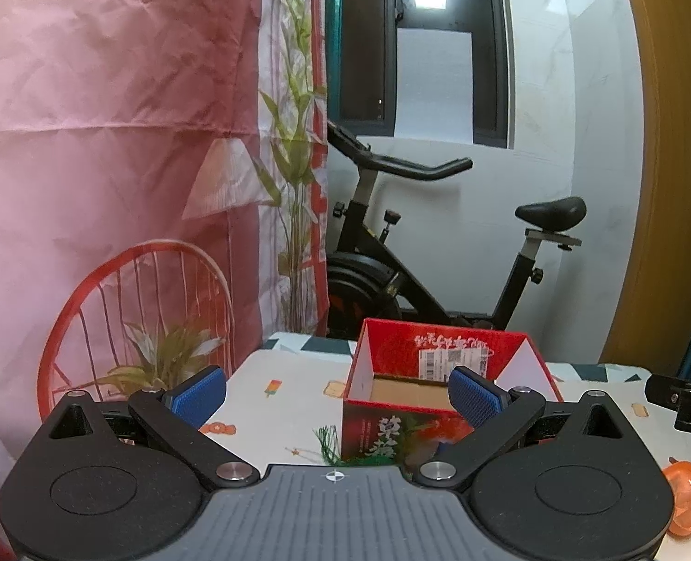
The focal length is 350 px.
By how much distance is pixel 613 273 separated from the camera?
77.0cm

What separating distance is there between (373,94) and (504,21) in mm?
704

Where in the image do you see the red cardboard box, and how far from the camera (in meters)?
(407, 419), 0.386 meters

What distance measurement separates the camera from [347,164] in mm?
1278

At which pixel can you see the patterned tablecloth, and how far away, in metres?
[292, 382], 0.614 metres

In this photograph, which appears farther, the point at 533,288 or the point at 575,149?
the point at 533,288

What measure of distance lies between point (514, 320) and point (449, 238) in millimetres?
460

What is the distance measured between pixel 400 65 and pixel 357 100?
0.252m

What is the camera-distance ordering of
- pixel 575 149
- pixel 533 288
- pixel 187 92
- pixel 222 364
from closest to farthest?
pixel 187 92 → pixel 222 364 → pixel 575 149 → pixel 533 288

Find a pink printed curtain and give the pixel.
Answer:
(112, 137)

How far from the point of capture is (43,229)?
21.7 centimetres

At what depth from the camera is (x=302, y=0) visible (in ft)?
2.088

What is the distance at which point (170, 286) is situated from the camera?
41.8 centimetres

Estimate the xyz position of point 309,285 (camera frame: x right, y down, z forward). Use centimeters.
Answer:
(-9.8, 1.3, 93.5)

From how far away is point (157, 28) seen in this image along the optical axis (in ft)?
0.939

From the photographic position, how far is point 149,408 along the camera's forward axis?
79mm

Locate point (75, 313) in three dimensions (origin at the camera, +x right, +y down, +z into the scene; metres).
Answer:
(-0.267, 0.031, 0.264)

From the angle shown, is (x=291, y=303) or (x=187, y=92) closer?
(x=187, y=92)

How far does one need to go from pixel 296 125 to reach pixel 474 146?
0.767m

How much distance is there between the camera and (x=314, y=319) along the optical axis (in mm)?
986
